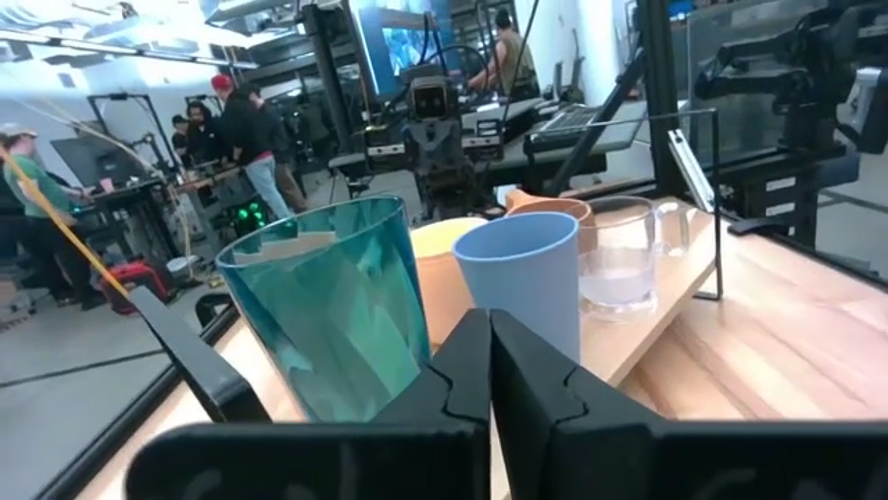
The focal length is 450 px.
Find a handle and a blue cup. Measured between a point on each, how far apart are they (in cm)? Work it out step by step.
Handle: at (670, 209), depth ≈ 35.2 cm
Blue cup: at (504, 240), depth ≈ 32.4 cm
Difference in the image plane ≈ 13.7 cm
Depth difference = 35.2 − 32.4 = 2.8 cm
Total distance = √(difference in the image plane² + depth difference²) = √(13.7² + 2.8²) = 14.0 cm
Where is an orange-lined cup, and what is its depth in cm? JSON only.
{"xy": [448, 300], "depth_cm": 35.7}
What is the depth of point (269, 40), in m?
4.410
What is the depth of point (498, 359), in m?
0.086
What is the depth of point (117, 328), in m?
3.479
